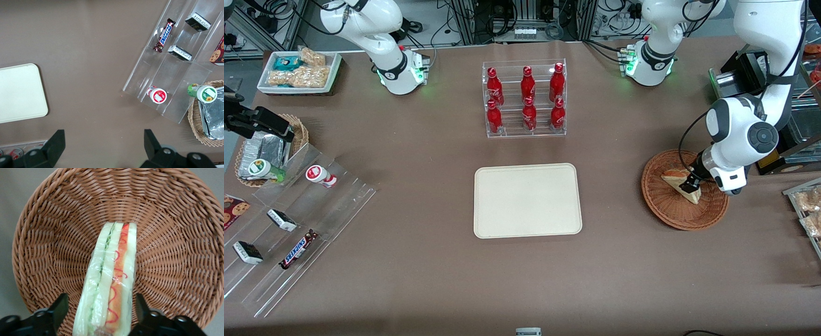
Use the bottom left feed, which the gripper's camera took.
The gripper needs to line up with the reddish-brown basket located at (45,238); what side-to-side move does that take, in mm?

92 mm to the left.

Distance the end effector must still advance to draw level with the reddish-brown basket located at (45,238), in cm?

6 cm.

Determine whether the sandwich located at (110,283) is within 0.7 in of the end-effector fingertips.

No.

